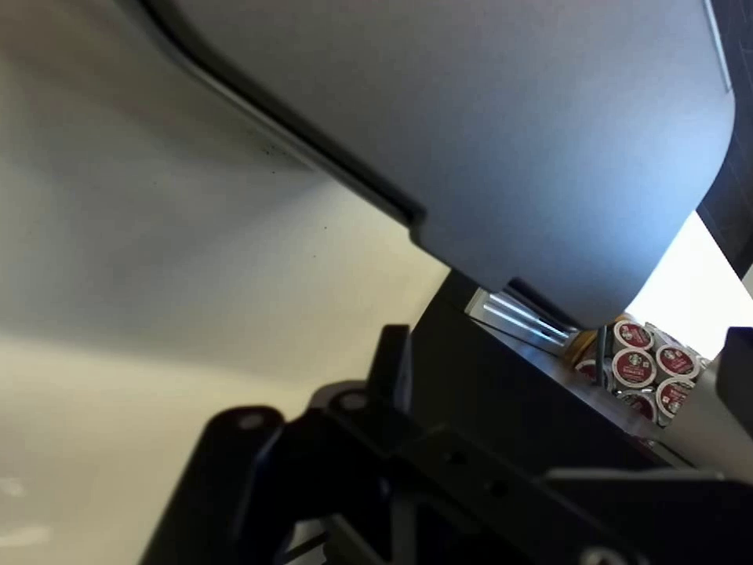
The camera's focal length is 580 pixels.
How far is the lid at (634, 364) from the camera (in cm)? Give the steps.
Actual span ≈ 4.9 cm
Edges: (634, 348), (634, 388)
Apparent span = 388 − 348 = 40 px
Depth = focal length × actual span ÷ apparent span = 580 × 4.9 ÷ 40 = 71.0 cm
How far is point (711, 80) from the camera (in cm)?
21.0
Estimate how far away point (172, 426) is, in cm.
38.1
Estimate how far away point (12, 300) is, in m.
0.29
